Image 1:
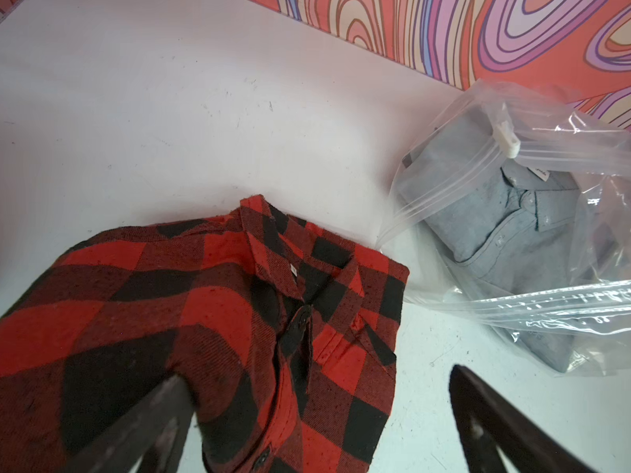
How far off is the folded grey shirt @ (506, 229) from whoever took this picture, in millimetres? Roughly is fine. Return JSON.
{"result_mm": 318}

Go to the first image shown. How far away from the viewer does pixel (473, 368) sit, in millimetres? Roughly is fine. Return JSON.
{"result_mm": 313}

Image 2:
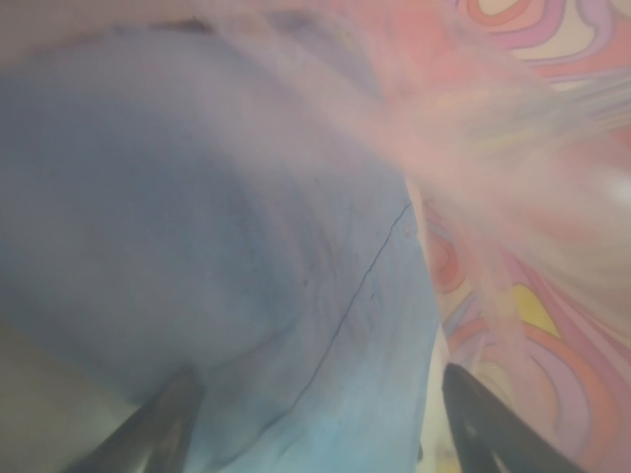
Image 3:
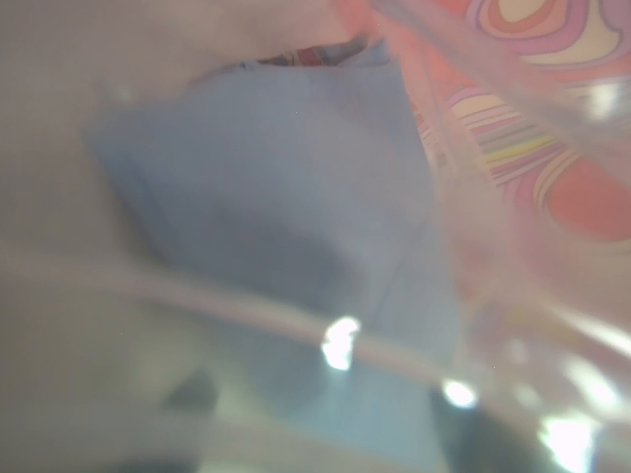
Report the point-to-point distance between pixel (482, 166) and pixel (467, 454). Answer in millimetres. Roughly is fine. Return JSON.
{"result_mm": 617}

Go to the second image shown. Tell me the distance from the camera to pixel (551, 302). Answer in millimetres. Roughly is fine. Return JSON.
{"result_mm": 438}

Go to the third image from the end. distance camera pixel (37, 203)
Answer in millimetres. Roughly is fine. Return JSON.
{"result_mm": 248}

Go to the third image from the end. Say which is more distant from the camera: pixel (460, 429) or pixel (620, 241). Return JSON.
{"result": "pixel (620, 241)"}

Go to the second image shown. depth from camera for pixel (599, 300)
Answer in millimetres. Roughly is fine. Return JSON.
{"result_mm": 405}

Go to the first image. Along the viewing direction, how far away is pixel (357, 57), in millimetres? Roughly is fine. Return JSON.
{"result_mm": 481}

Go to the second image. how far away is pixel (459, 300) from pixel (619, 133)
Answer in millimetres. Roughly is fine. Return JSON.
{"result_mm": 367}

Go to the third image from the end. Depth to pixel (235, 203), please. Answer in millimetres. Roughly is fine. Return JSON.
{"result_mm": 301}

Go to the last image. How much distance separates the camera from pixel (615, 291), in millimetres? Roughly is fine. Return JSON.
{"result_mm": 410}

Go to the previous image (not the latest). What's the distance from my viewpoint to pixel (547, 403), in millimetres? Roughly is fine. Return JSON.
{"result_mm": 420}

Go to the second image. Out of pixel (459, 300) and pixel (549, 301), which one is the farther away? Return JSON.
{"result": "pixel (459, 300)"}

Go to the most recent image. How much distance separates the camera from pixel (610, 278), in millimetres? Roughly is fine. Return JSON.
{"result_mm": 417}

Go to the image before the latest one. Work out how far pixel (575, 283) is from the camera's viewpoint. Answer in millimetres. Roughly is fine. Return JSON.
{"result_mm": 425}

